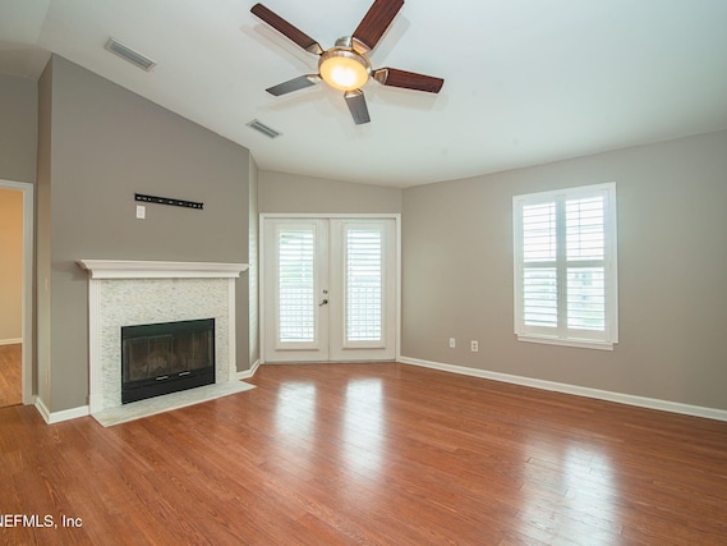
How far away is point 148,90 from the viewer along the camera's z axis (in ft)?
11.3

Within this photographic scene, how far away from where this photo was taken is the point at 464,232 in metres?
4.85

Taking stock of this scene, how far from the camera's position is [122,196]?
11.3 ft

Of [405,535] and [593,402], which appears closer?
[405,535]

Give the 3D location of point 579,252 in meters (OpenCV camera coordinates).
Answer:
(2.33, -0.22, 4.00)

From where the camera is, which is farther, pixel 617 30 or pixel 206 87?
pixel 206 87

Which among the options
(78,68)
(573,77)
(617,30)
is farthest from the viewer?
(78,68)

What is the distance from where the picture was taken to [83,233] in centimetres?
320

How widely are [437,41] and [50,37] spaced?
3.05 meters

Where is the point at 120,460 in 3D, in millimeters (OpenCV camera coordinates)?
(-1697, 1310, 2442)

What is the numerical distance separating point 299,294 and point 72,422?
2852 mm

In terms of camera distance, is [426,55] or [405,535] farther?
[426,55]

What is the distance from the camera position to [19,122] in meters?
3.30

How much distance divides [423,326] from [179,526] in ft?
12.7

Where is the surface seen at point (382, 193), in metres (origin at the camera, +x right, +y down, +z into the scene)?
(0.27, -1.18, 5.37)

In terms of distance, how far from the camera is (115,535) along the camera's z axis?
69.0 inches

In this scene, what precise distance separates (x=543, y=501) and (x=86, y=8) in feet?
14.4

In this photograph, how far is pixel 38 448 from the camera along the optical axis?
2.59 metres

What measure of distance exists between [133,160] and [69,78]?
0.79 meters

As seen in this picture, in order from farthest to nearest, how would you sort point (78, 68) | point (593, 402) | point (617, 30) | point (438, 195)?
point (438, 195), point (593, 402), point (78, 68), point (617, 30)

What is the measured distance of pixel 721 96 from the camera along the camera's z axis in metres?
2.83

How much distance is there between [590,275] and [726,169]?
4.55ft

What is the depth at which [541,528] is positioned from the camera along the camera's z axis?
190 centimetres
